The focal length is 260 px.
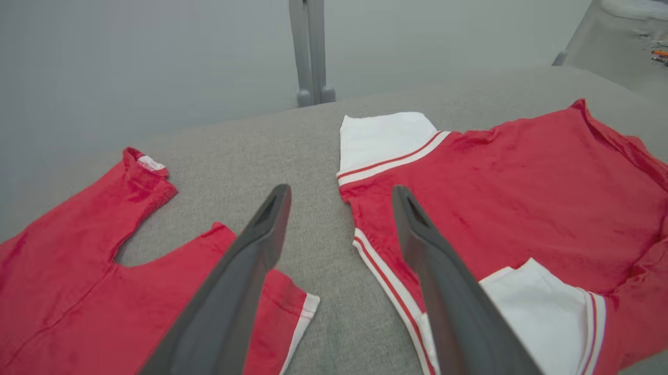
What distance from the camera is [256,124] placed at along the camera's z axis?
376 millimetres

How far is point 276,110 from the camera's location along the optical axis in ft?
2.32

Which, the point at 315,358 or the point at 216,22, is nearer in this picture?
the point at 315,358

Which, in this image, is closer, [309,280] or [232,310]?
[232,310]

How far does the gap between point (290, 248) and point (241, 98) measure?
536 millimetres

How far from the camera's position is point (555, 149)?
31.7 centimetres

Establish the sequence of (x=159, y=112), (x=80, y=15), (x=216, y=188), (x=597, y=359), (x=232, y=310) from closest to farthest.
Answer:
(x=232, y=310), (x=597, y=359), (x=216, y=188), (x=80, y=15), (x=159, y=112)

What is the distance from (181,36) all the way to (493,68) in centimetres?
92.7

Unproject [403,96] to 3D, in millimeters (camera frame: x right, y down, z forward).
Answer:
(115, -140, 420)

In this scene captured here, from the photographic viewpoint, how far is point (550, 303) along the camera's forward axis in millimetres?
192

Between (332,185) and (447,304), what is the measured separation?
0.738 ft

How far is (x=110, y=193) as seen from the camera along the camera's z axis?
27.2 cm

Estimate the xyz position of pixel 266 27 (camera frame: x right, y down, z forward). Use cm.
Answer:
(-14.7, -34.1, 56.1)

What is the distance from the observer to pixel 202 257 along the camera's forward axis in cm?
21.9

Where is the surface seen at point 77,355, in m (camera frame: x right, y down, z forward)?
(-0.190, 0.130, 0.176)

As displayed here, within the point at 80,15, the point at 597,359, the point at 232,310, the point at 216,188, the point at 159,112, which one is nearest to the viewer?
the point at 232,310

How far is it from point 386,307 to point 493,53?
3.050 ft

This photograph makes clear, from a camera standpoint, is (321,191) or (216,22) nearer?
(321,191)

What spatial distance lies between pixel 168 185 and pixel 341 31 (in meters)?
0.55

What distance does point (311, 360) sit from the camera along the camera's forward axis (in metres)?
0.18

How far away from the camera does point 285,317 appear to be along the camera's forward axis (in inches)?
7.15

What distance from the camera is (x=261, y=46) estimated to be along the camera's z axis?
58.3cm

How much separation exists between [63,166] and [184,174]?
0.672ft
